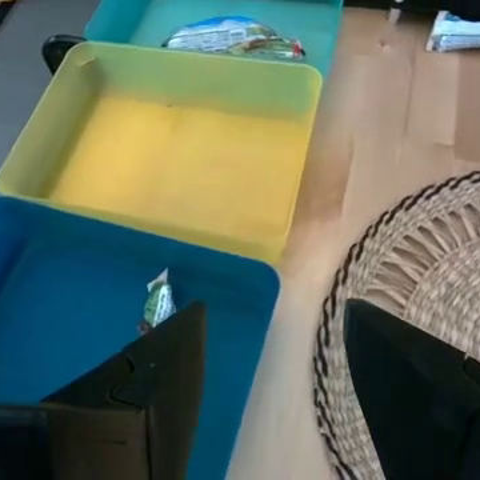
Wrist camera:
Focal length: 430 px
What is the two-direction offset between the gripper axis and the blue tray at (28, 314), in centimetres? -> Left: 18.5cm; down: 13.3cm
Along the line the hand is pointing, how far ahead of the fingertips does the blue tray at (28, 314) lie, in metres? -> 0.241m
